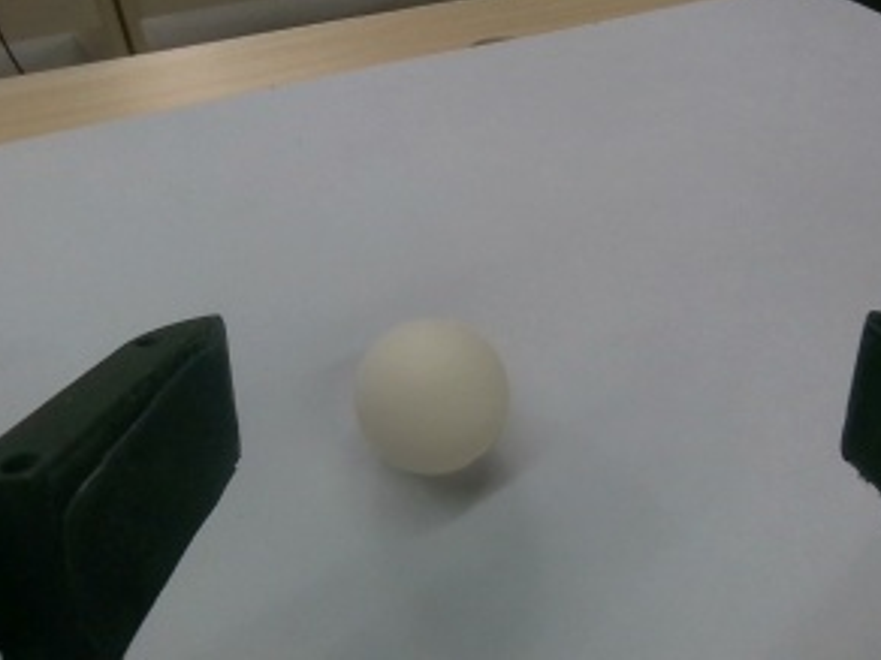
Looking at the white ball, how wide is it? Report lengths in metres. Digits only. Answer: 0.037
